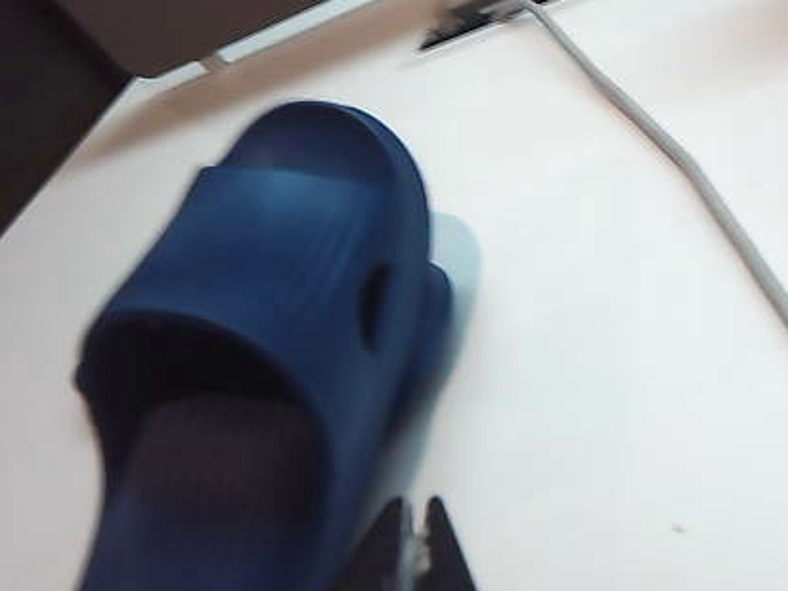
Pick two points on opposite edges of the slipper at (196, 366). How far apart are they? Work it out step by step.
Real span: about 11.3 cm
Edge pixels: (97, 319), (377, 452)
Apparent span = sqrt((377 - 97)^2 + (452 - 319)^2) = 310 px
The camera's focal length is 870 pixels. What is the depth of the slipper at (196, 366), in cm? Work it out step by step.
Distance = focal length * real span / apparent span = 870 * 11.3 / 310 = 31.7 cm
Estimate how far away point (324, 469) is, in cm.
30.9
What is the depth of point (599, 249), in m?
0.395
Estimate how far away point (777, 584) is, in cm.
25.0
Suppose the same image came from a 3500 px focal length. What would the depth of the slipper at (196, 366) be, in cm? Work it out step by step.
Distance = focal length * real span / apparent span = 3500 * 11.3 / 310 = 127.6 cm
